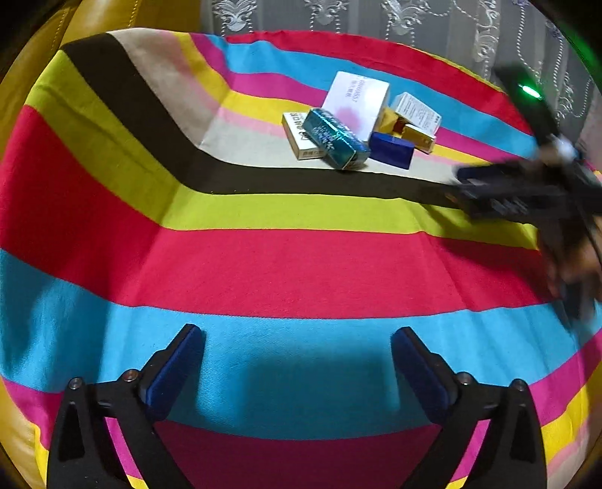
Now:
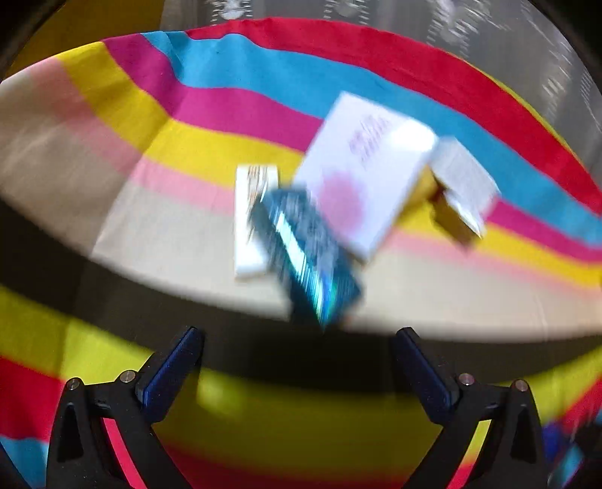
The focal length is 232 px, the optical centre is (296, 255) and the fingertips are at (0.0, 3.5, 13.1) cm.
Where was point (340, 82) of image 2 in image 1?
[332, 68]
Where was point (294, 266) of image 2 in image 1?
[335, 131]
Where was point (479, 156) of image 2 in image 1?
[427, 103]
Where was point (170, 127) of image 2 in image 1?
[232, 94]
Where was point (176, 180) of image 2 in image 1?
[245, 119]
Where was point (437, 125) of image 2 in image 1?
[395, 87]
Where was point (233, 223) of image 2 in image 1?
[288, 136]
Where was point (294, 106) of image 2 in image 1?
[308, 84]
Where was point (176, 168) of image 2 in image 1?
[243, 114]
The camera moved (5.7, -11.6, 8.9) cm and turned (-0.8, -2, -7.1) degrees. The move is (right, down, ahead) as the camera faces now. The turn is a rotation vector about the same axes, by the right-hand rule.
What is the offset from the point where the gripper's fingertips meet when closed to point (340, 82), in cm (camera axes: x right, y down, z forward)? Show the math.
Match in image 1: (332, 68)
Lens distortion: too large to triangulate
Estimated depth ~ 16.3 cm
Right of the camera ~ 3.9 cm
Down from the camera ~ -15.6 cm
Offset = (right, down, depth) - fingertips = (3.9, -15.6, 16.3) - (0.0, 3.5, 13.1) = (3.9, -19.1, 3.2) cm
Between the fingers? no
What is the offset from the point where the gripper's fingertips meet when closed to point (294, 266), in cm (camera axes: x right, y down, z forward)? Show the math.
Match in image 1: (335, 131)
Lens distortion: too large to triangulate
Estimated depth ~ 10.5 cm
Right of the camera = (x - centre x) * depth / focal length = (294 - 296) * 10.5 / 232 = -0.1 cm
Down from the camera = (y - centre y) * depth / focal length = (266 - 255) * 10.5 / 232 = 0.5 cm
Offset = (right, down, depth) - fingertips = (-0.1, 0.5, 10.5) - (0.0, 3.5, 13.1) = (-0.1, -3.0, -2.6) cm
Between the fingers? no
